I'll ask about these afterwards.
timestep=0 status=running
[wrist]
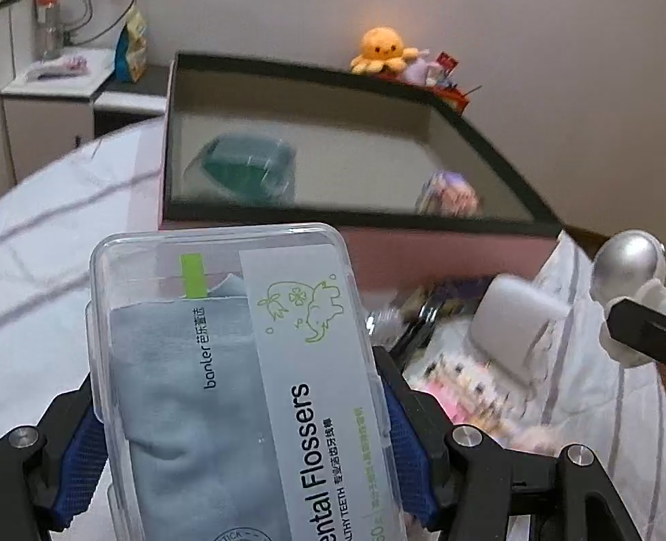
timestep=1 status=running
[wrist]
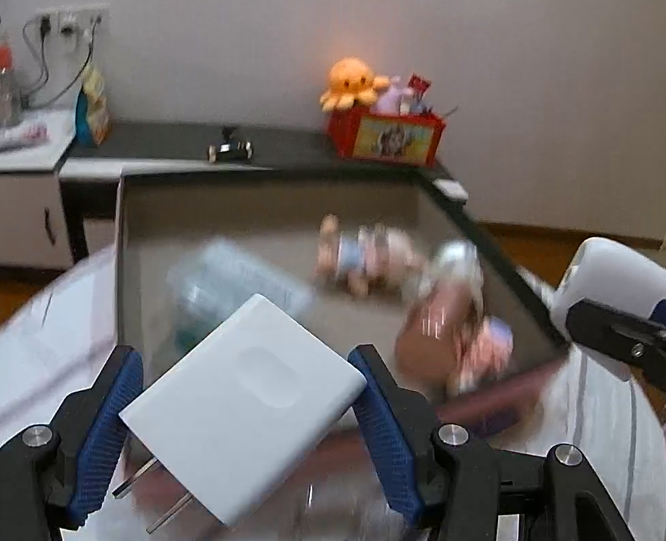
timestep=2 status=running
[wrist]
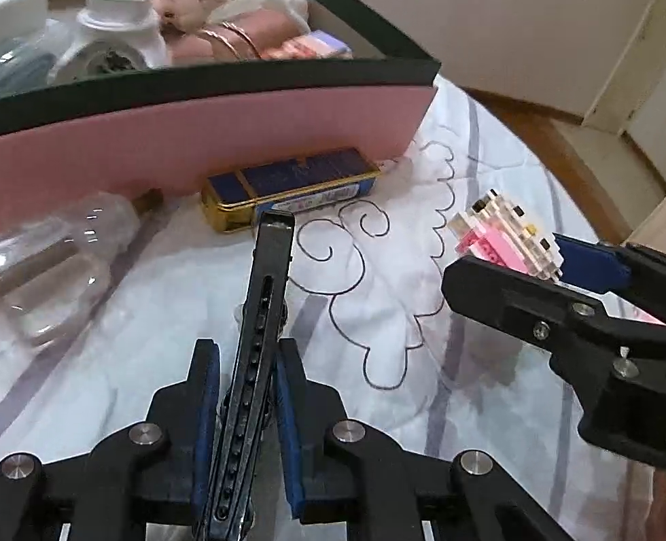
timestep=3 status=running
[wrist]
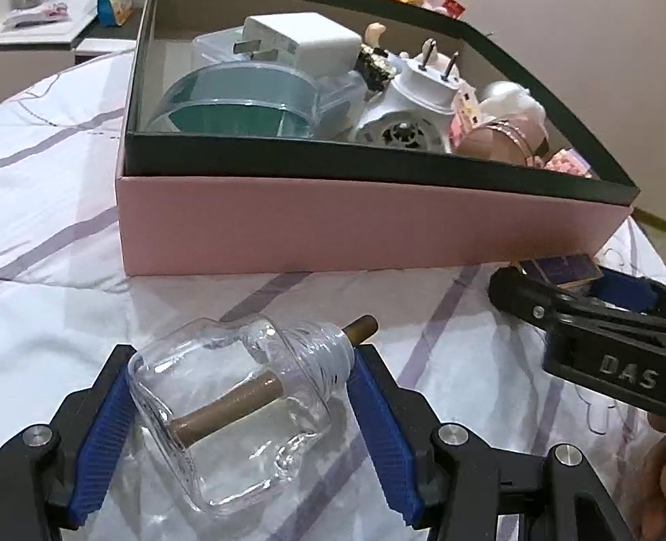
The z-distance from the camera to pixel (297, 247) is 14.8 centimetres.
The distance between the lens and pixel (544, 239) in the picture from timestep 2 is 14.7 centimetres.
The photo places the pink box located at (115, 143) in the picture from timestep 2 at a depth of 12.0 centimetres.
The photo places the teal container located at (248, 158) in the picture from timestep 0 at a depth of 22.7 centimetres.
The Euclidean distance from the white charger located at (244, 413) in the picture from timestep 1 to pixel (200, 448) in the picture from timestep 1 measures 1.3 centimetres.
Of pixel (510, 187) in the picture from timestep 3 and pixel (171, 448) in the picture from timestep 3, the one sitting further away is pixel (510, 187) in the picture from timestep 3.
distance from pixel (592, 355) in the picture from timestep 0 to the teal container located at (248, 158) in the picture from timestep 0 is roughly 28.8 centimetres
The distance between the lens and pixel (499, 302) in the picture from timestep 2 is 12.1 centimetres.
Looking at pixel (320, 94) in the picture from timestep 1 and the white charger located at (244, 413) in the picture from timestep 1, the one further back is pixel (320, 94) in the picture from timestep 1.
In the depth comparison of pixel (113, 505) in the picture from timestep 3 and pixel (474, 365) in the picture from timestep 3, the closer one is pixel (113, 505) in the picture from timestep 3.
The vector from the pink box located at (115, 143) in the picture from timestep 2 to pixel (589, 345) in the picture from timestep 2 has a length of 15.3 centimetres.
